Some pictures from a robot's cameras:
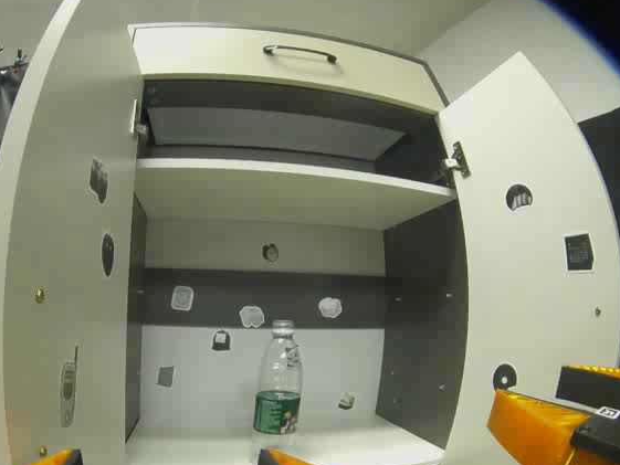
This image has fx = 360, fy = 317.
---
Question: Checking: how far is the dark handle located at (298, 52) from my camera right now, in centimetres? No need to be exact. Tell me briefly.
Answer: Depth: 52 cm.

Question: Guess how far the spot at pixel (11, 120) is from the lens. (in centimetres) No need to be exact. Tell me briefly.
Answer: 12 cm, roughly.

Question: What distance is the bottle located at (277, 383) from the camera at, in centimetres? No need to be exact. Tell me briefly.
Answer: 40 cm.

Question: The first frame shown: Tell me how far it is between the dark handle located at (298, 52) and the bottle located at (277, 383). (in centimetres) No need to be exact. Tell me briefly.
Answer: 56 cm or so.

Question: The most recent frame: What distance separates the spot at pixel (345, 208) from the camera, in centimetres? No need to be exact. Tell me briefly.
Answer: 62 cm.

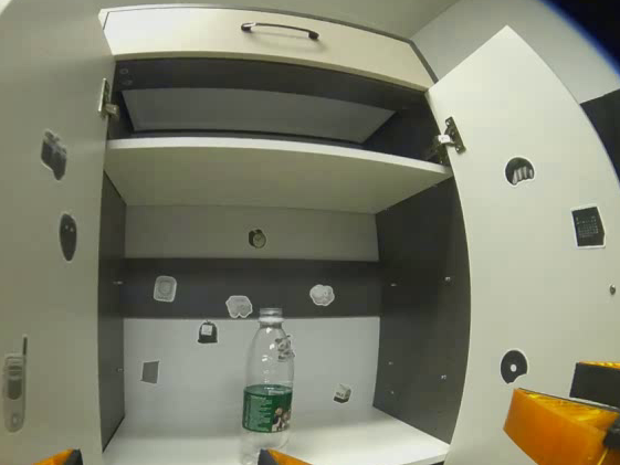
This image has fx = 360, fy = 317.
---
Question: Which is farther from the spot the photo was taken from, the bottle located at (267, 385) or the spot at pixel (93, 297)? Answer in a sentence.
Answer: The bottle located at (267, 385) is farther.

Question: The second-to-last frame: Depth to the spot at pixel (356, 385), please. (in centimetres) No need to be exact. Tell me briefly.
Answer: Around 67 cm.

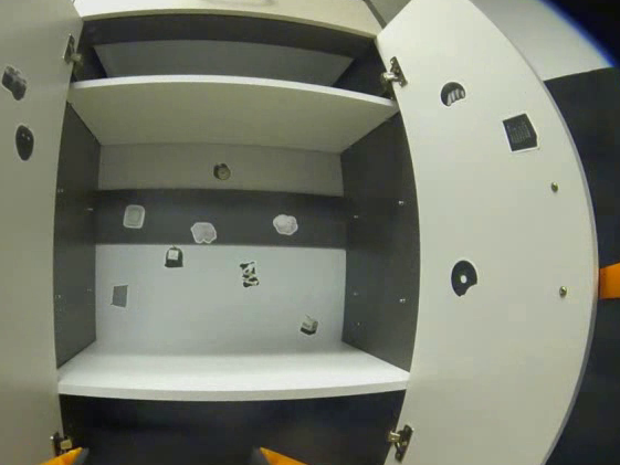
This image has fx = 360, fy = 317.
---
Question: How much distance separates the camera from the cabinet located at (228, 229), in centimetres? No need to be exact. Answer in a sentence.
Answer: I'd estimate 65 cm.

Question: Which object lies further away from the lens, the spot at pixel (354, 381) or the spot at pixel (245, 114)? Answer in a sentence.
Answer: The spot at pixel (245, 114) is the farther one.

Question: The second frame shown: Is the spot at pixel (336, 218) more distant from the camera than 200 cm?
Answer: no

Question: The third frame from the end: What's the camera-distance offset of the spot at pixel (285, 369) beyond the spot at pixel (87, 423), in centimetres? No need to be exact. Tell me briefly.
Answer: Approximately 24 cm.

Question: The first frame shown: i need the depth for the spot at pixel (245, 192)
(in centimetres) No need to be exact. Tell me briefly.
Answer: Around 53 cm.

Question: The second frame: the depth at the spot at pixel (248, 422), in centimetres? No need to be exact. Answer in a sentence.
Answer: The camera is 36 cm from the spot at pixel (248, 422).

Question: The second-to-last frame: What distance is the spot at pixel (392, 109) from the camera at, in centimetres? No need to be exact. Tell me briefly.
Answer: Maybe 61 cm.

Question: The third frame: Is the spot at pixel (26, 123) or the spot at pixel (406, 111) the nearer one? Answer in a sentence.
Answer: It's the spot at pixel (26, 123).

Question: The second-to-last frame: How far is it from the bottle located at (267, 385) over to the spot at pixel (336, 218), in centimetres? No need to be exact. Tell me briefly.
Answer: Roughly 43 cm.

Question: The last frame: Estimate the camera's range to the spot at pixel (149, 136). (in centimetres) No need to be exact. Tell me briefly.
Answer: Somewhere near 59 cm.

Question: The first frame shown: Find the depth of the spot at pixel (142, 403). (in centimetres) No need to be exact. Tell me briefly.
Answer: Maybe 52 cm.

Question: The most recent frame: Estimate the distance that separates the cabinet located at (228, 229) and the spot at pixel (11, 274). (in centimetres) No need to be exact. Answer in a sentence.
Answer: It comes to 45 cm.

